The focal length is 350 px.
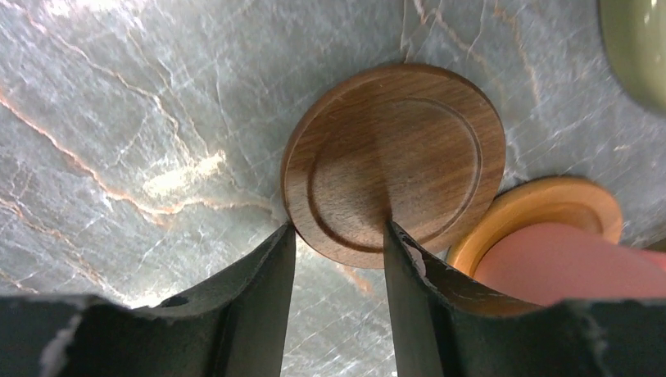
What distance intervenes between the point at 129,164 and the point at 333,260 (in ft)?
0.288

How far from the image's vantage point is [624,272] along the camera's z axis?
4.75 inches

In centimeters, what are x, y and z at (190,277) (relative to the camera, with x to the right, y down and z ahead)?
(-6.3, 3.9, 15.7)

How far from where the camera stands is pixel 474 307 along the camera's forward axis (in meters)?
0.065

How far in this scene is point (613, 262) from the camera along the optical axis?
126mm

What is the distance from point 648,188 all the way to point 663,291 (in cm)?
7.9

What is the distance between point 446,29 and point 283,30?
0.176 ft

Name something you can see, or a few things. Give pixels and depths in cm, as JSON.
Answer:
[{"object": "brown wooden coaster", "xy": [393, 161], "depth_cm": 12.7}, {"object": "orange coaster", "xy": [553, 206], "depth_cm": 15.6}]

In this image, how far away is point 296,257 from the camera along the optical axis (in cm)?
15.9

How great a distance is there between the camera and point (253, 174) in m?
0.135

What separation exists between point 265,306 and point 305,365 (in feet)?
0.437

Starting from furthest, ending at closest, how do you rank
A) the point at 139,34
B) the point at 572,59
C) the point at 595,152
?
the point at 595,152
the point at 572,59
the point at 139,34

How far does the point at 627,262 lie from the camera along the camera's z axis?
4.92 inches

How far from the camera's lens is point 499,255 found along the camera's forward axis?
15.9 centimetres

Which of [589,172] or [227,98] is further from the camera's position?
[589,172]

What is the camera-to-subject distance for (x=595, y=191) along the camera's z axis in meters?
0.155

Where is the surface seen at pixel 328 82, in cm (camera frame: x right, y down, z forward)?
(-0.2, -3.6, 12.0)

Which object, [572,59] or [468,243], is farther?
[468,243]
